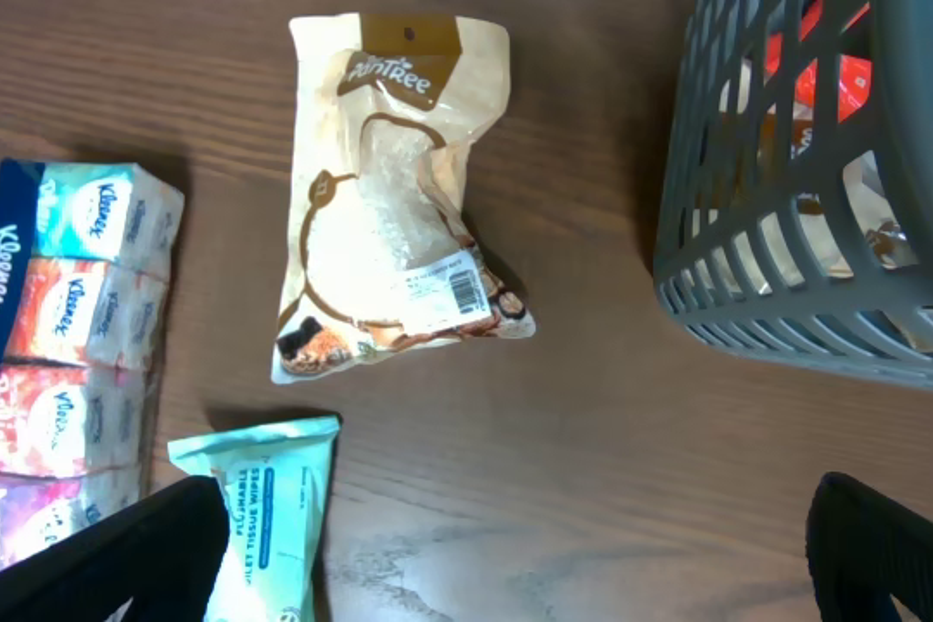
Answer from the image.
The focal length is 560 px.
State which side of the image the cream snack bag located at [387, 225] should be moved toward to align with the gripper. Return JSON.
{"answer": "right"}
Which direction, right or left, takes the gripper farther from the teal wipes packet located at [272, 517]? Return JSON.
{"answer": "right"}
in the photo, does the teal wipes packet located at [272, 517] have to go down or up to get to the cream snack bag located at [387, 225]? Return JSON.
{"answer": "up"}
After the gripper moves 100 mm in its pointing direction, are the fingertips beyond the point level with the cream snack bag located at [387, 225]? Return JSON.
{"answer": false}
